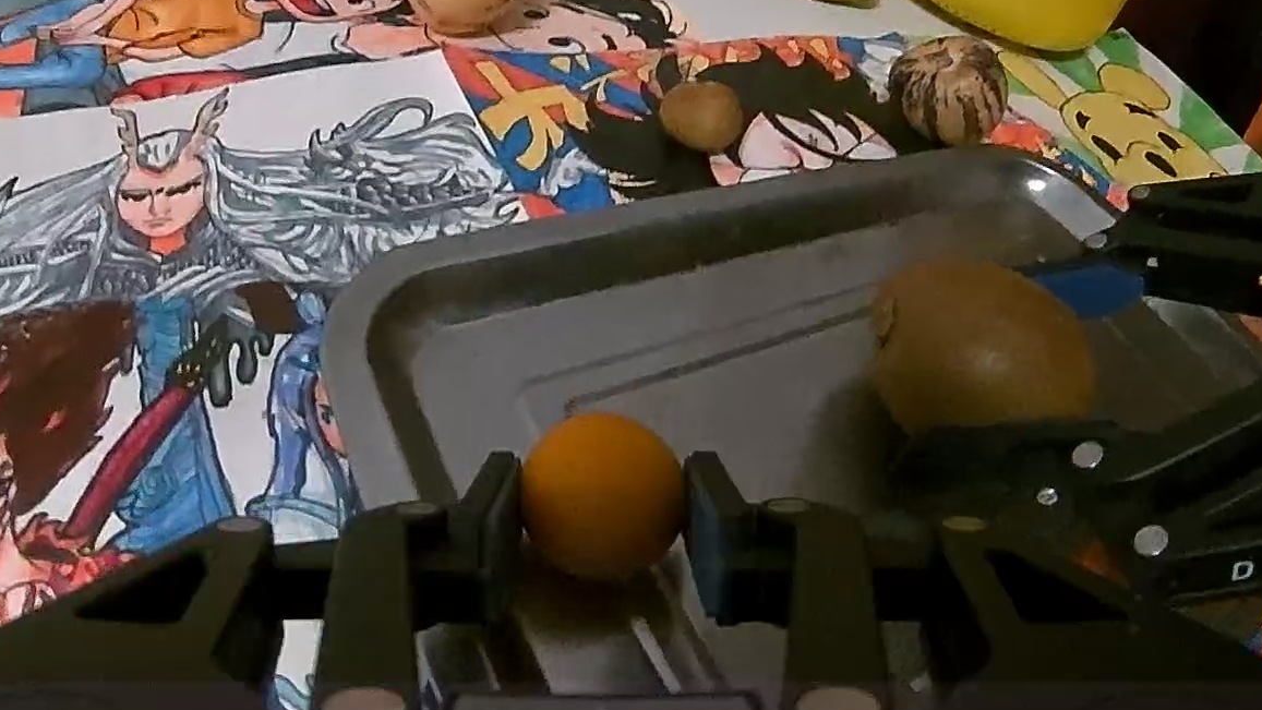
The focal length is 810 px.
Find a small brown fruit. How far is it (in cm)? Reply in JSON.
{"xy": [700, 117], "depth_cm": 28.0}
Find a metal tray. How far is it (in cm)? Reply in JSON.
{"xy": [485, 308], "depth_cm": 21.4}
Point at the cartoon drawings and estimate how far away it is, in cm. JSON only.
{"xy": [158, 199], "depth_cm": 22.1}
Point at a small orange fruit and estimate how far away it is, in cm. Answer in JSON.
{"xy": [602, 493], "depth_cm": 14.0}
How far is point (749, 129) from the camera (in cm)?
31.1
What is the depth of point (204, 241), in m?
0.213
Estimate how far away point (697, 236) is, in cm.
24.3
